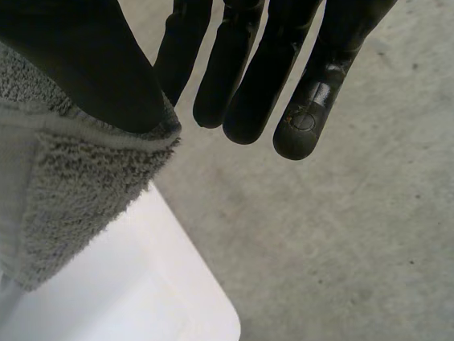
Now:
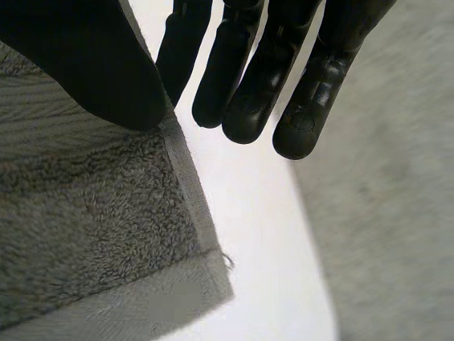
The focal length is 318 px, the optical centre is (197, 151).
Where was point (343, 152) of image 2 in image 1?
[202, 194]
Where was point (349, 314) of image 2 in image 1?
[244, 305]
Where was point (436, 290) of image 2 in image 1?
[283, 266]
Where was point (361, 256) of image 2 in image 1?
[237, 260]
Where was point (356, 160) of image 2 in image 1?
[211, 197]
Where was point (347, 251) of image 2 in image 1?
[227, 260]
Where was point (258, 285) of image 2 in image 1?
[161, 307]
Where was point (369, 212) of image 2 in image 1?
[231, 229]
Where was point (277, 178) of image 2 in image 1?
[162, 227]
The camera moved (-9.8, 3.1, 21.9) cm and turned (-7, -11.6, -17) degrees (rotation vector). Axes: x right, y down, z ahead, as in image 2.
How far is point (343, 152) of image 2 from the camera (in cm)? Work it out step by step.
Same point in image 1: (202, 194)
Lens distortion: small
Corrected for the turn = (202, 194) rotated by (7, 11.6, 17) degrees = (259, 165)
Shift in x = 259 − 343 = -84 px
Pixels from centre = 259 − 197 = 62 px
Depth = (focal length × move right − pixels from centre × move ahead) ÷ shift = (318 × (-9.8) − 62 × 21.9) ÷ (-84) = (-3116.4 − 1357.8) ÷ (-84) = -4474.2 ÷ (-84) = 53.3 cm
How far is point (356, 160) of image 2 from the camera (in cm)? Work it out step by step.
Same point in image 1: (211, 197)
Lens distortion: small
Corrected for the turn = (211, 197) rotated by (7, 11.6, 17) degrees = (267, 171)
Shift in x = 267 − 356 = -89 px
Pixels from centre = 267 − 197 = 70 px
Depth = (focal length × move right − pixels from centre × move ahead) ÷ shift = (318 × (-9.8) − 70 × 21.9) ÷ (-89) = (-3116.4 − 1533) ÷ (-89) = -4649.4 ÷ (-89) = 52.2 cm
